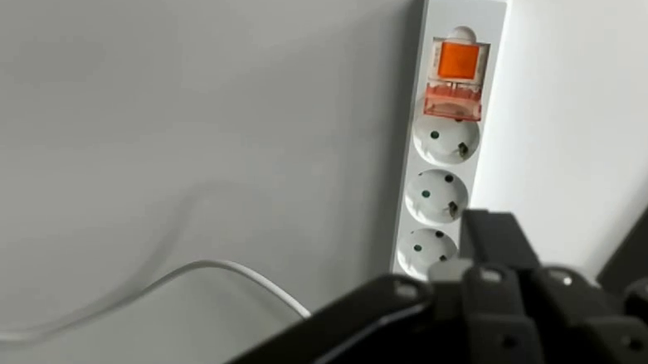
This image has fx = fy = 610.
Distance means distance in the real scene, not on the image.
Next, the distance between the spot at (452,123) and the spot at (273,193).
5.9 inches.
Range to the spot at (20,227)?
20.0 inches.
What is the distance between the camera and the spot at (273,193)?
17.8 inches.
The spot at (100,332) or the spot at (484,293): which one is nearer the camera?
The spot at (484,293).
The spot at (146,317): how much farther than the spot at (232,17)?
4.5 inches.
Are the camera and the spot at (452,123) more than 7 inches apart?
Yes.
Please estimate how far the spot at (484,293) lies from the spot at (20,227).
18.6 inches.
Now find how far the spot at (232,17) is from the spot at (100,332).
11.8 inches.
